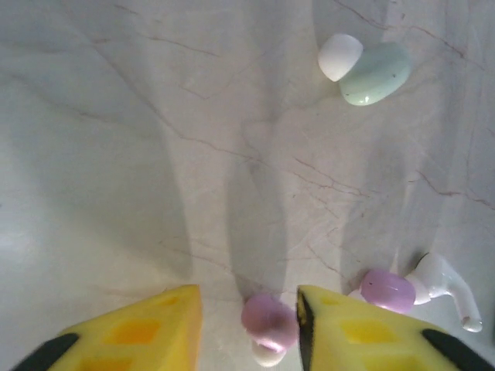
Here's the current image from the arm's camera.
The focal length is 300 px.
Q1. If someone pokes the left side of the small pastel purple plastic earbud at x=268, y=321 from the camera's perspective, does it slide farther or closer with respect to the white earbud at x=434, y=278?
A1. closer

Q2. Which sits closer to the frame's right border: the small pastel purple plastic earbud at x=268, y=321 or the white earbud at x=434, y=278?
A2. the white earbud

